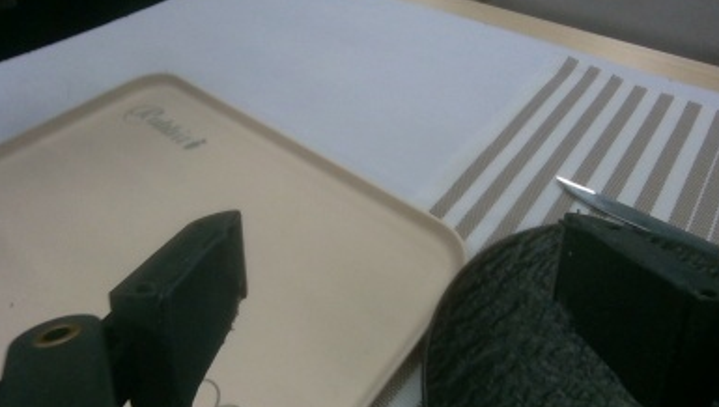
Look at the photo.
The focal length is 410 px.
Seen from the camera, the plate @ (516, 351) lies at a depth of 21 cm.
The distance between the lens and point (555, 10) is 166 cm.
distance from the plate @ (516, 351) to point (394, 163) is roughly 17 cm
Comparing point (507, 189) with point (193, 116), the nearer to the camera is point (507, 189).
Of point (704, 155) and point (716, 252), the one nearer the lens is point (716, 252).
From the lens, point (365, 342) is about 23 cm away.
